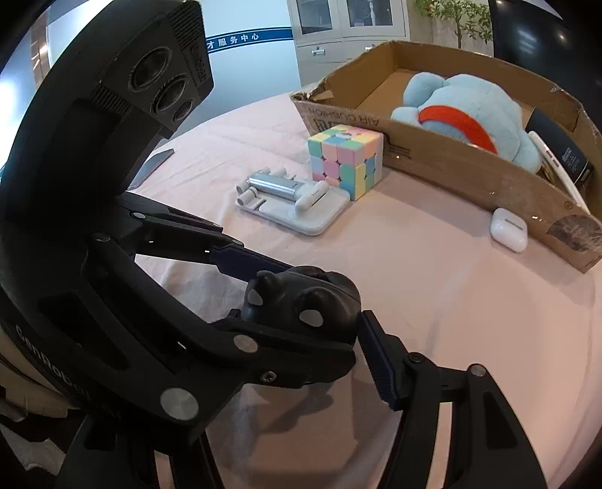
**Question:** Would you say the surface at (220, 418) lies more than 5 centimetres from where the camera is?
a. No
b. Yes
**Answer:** b

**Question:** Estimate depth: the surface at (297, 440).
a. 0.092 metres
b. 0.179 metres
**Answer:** a

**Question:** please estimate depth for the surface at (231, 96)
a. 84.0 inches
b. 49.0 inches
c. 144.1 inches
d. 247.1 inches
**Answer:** b

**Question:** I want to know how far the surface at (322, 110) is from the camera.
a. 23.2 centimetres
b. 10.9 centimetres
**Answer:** a

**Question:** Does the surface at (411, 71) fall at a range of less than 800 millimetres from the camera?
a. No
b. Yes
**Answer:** b

